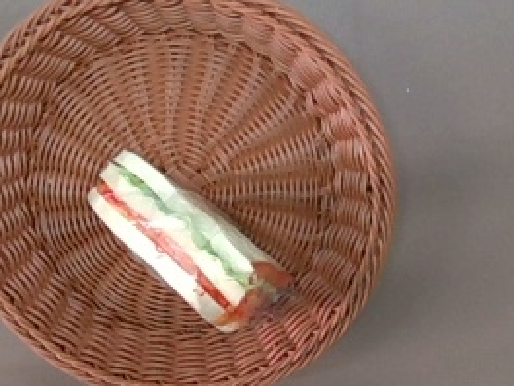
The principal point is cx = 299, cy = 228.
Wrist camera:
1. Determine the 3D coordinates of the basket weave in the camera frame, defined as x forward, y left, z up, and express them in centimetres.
52.4, 7.8, 11.0
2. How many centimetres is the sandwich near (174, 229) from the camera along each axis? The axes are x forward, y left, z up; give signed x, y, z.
47.9, 8.0, 0.0
